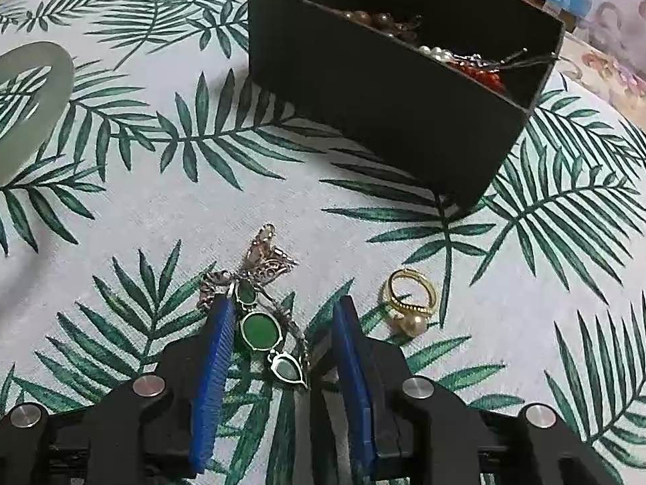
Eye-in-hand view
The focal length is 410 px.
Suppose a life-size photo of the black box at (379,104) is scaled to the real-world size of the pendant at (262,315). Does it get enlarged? no
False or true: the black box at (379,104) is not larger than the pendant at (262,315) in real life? false
